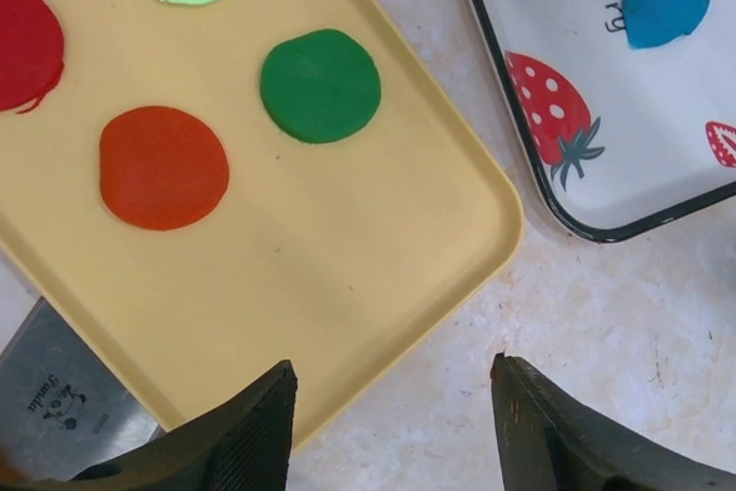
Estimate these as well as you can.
- Is your hand currently to the left of the yellow tray at pixel (361, 228)? True or false?
- false
- Picture the gripper moving 0.21 metres forward the way it points: would its fingertips end up past the yellow tray at pixel (361, 228)? True or false?
- true
